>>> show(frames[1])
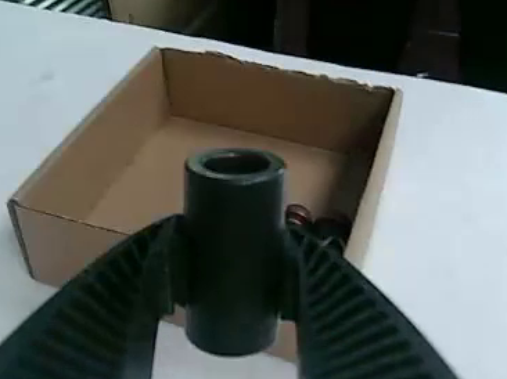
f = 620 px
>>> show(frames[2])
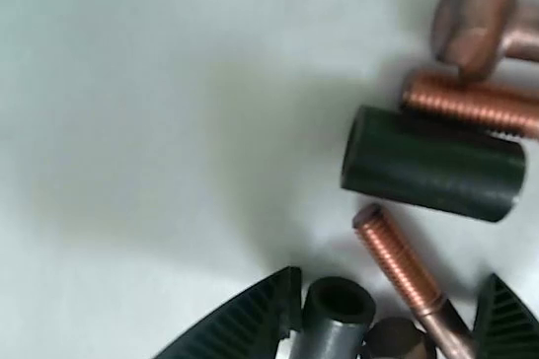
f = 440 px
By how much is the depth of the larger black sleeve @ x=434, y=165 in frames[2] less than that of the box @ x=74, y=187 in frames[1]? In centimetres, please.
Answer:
22.8 cm
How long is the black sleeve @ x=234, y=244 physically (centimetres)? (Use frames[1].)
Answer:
4.5 cm
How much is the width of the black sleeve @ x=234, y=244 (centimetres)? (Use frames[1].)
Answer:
2.3 cm
